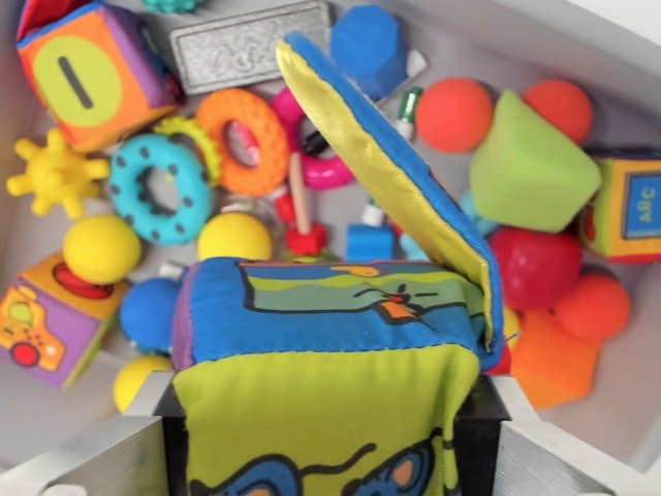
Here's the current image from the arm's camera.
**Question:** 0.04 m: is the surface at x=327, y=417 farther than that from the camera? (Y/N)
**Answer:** Y

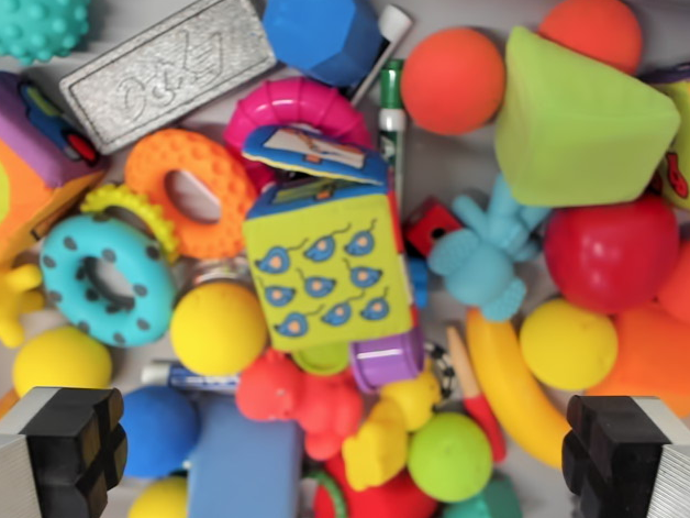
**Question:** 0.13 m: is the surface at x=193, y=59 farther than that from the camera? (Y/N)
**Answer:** Y

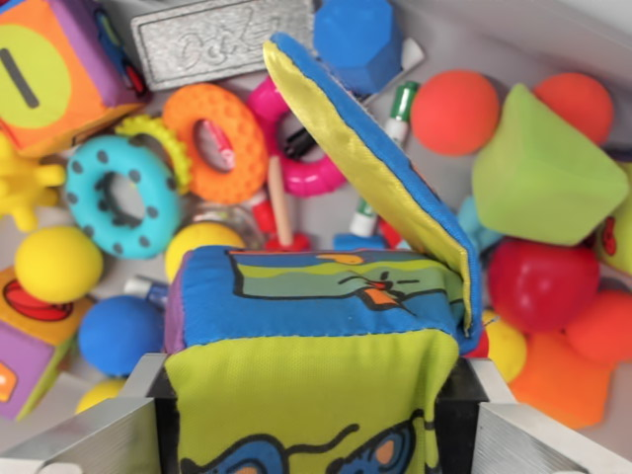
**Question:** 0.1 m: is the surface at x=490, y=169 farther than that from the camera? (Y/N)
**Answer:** Y

